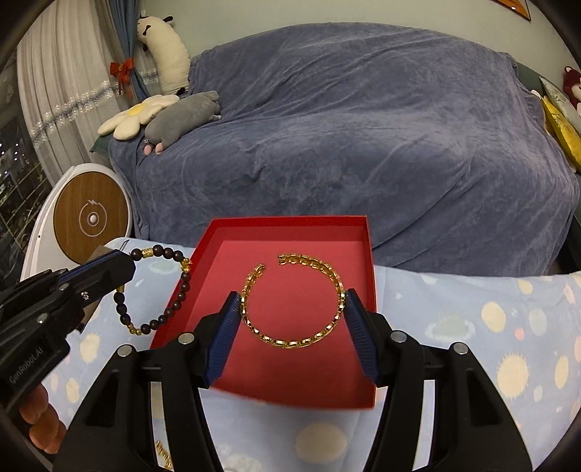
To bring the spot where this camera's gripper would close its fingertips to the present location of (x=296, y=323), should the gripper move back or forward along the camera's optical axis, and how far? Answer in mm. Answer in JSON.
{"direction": "forward", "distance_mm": 123}

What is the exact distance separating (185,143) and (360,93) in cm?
78.0

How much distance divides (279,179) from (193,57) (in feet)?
4.26

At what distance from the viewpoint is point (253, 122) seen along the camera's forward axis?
868mm

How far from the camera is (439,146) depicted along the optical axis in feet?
1.74

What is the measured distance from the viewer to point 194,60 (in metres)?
1.06

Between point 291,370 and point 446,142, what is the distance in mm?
735

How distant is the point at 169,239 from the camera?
101.5cm

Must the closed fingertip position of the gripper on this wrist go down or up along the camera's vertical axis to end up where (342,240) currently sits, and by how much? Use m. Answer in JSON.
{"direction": "up", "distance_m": 0.029}

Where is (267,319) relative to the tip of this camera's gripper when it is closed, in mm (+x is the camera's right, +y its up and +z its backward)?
(-30, -67, -133)

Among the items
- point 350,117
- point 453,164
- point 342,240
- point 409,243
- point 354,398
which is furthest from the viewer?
point 350,117

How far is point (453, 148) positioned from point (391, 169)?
0.24 metres

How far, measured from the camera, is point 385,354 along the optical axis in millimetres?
66

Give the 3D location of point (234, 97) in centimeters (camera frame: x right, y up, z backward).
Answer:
(-31.3, 77.2, -104.4)

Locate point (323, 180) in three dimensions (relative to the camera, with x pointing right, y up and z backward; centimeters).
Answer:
(9.9, 16.8, -65.8)

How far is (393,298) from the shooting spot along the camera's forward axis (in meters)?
0.25

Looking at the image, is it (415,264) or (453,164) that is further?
(415,264)

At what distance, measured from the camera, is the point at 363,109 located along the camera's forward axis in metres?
0.76

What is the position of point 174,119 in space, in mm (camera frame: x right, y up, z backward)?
(-549, 548, -851)

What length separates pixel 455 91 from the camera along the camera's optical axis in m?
0.64

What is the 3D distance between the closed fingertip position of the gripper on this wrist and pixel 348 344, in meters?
0.14

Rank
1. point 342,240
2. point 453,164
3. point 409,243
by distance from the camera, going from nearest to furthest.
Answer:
1. point 342,240
2. point 453,164
3. point 409,243

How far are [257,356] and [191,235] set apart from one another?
849 millimetres

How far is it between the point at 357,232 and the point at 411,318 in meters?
0.15

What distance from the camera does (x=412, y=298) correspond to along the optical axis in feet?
0.79

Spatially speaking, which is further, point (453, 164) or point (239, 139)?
point (239, 139)
